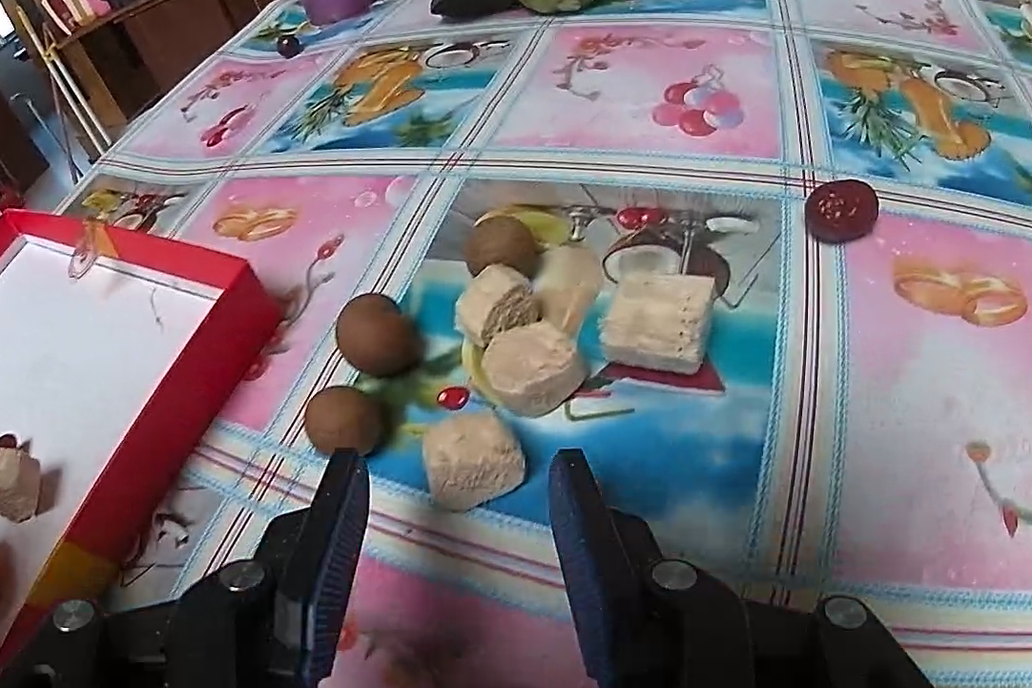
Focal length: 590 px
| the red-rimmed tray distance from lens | 21.6 cm. |
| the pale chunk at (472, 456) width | 2.4 cm. |
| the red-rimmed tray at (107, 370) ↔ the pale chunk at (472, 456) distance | 17.1 cm. |
